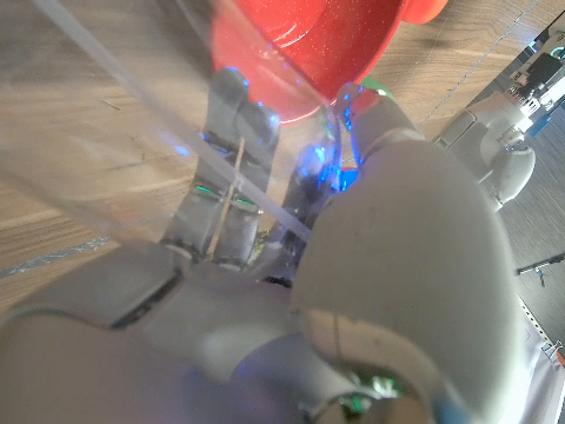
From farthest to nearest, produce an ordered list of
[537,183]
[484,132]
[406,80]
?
1. [537,183]
2. [406,80]
3. [484,132]

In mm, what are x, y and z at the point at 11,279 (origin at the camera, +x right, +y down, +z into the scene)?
(-315, 75, 357)

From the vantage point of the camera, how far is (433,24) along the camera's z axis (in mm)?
373

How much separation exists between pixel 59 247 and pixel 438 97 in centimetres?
73.7

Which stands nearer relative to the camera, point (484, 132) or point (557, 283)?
point (484, 132)

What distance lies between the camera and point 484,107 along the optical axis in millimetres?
382

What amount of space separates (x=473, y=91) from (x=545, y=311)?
1972 millimetres

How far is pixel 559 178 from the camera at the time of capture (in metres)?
1.47

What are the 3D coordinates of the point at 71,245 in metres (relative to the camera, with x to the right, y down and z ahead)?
(-0.253, 0.039, 0.360)

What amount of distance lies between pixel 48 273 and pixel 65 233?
0.292 ft

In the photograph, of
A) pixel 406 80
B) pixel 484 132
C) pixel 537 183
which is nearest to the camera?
pixel 484 132

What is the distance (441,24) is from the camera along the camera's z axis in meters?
0.38

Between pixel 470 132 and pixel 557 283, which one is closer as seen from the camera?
pixel 470 132

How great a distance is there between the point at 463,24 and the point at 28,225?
2.085ft

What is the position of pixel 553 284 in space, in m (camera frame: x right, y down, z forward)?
(1.913, 0.472, 1.596)

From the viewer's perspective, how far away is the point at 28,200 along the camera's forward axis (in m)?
0.28

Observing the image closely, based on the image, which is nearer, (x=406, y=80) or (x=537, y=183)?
(x=406, y=80)

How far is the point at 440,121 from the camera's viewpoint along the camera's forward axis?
746mm

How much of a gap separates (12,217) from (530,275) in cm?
254.2

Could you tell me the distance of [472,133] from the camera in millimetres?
387

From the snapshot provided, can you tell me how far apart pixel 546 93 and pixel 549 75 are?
0.02 meters

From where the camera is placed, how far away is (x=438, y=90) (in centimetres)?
55.6

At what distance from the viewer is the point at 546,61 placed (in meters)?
0.31
